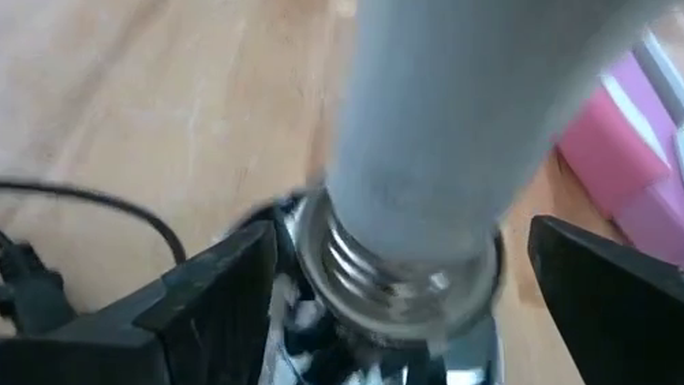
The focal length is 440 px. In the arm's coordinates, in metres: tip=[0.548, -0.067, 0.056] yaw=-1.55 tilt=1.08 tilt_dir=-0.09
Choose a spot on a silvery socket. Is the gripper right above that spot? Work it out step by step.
Silvery socket: at (393, 286)
Going straight down, the gripper lands at: (357, 325)
Offset right in the picture ≈ -0.001 m
Offset up in the picture ≈ -0.010 m (as if seen from straight overhead; perspective puts the point's pixel above the landing spot)
Picture right, in the arm's axes = (cos(yaw), sin(yaw)) = (cos(-1.55), sin(-1.55)) = (0.021, -1.000)
Picture up, in the arm's axes = (-sin(yaw), cos(yaw)) = (1.000, 0.021)
Move = offset right × picture right + offset up × picture up = -0.001 × (0.021, -1.000) + (-0.010) × (1.000, 0.021) = (-0.010, 0.001) m
New position = tip + move = (0.548, -0.067) + (-0.010, 0.001) = (0.538, -0.066) m
Length of the move = √((-0.010)² + 0.001²) = 0.010 m
Lined up (within 0.02 m)? 0.010 < 0.02, so yes
